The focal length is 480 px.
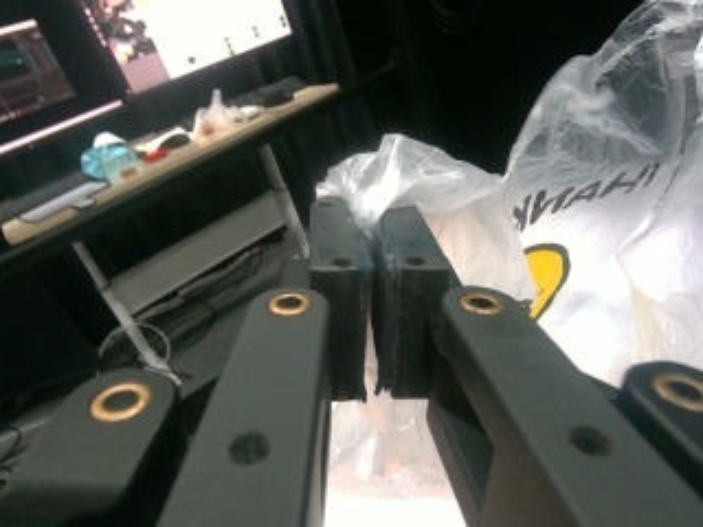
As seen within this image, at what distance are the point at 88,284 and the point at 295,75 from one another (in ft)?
3.44

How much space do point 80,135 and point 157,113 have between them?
252mm

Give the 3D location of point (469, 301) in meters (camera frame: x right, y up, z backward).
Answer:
(0.020, -0.006, -0.081)

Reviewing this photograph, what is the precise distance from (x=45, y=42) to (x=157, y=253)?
718 mm

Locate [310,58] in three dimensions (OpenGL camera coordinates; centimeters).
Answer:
(-15.3, 76.1, -175.3)

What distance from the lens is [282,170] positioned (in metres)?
2.22

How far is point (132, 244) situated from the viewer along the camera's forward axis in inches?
63.11

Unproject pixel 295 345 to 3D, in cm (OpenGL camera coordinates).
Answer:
(-0.8, -1.2, -6.9)

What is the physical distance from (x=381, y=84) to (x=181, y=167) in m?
0.64

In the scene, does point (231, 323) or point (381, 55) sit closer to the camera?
point (381, 55)

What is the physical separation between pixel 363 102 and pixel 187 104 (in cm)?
62.0

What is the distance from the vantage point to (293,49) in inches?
69.59

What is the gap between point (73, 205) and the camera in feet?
3.59

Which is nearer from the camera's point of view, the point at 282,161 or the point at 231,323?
the point at 231,323

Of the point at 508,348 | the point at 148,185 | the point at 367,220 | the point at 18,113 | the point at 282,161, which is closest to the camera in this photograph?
the point at 508,348

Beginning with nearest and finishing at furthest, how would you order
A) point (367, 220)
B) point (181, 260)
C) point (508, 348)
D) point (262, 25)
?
point (508, 348) → point (367, 220) → point (262, 25) → point (181, 260)

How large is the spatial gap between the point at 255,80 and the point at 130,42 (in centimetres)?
44.3

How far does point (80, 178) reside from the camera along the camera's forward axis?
1289 mm

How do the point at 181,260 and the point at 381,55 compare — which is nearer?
the point at 381,55

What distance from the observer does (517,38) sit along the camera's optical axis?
133.9cm

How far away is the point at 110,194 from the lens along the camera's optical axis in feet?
3.60

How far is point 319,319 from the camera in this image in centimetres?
7.5

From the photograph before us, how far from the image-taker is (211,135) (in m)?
1.35
